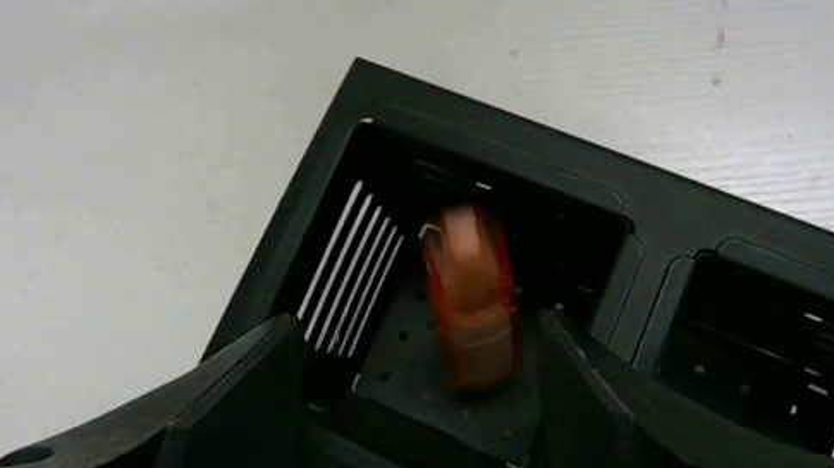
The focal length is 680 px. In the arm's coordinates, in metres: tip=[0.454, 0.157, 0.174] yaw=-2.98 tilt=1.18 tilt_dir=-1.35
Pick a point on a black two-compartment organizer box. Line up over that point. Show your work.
Black two-compartment organizer box: at (831, 346)
Spot straight below the gripper: (467, 372)
Gap right in the picture ≈ 0.107 m
Gap up in the picture ≈ 0.001 m
Picture right, in the arm's axes = (cos(yaw), sin(yaw)) = (cos(-2.98), sin(-2.98)) = (-0.987, -0.161)
Picture up, in the arm's axes = (-sin(yaw), cos(yaw)) = (0.161, -0.987)
Move = gap right × picture right + gap up × picture up = 0.107 × (-0.987, -0.161) + 0.001 × (0.161, -0.987) = (-0.105, -0.018) m
Goal = tip + move = (0.454, 0.157) + (-0.105, -0.018) = (0.349, 0.139) m
Distance to move = √((-0.105)² + (-0.018)²) = 0.107 m
Already lined up (within 0.02 m)? 0.107 ≥ 0.02, so no
